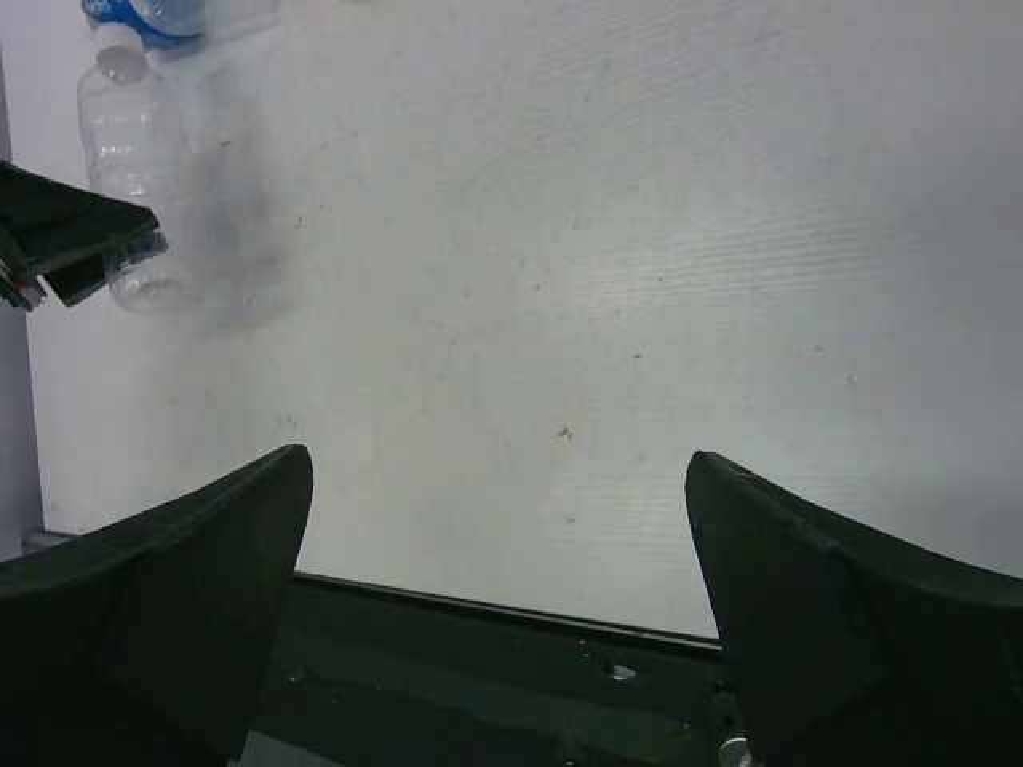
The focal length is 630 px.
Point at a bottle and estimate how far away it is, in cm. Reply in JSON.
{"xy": [130, 120], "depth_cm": 44.3}
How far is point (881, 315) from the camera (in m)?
0.27
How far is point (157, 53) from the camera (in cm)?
54.6
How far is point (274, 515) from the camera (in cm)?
12.5
